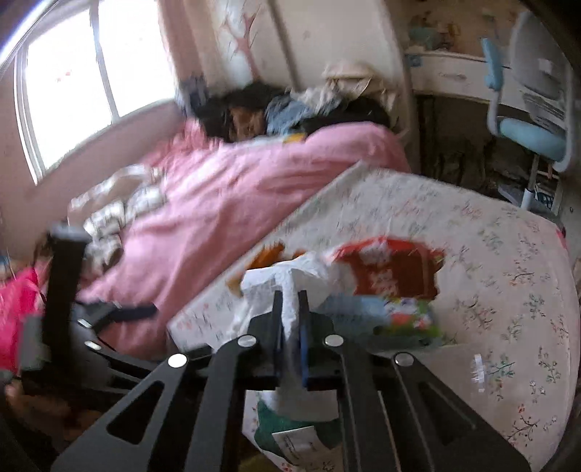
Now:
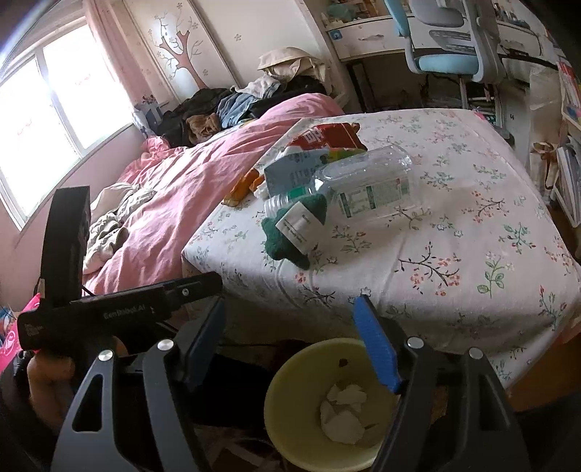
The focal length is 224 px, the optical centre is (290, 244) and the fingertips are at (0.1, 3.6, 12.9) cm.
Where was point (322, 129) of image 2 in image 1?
[393, 250]
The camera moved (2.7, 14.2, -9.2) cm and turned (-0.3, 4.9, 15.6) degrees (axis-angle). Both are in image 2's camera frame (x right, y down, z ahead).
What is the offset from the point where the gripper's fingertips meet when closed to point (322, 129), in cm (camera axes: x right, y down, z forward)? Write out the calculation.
Match in image 1: (393, 250)
Lens distortion: too large to triangulate
Estimated depth ~ 28.0 cm
Right of the camera ~ 4.5 cm
Down from the camera ~ -16.0 cm
From the fingertips = (right, down, depth) - fingertips = (4.5, -16.0, 28.0) - (0.1, 3.6, 12.9) = (4.4, -19.6, 15.1) cm
Between the fingers? no
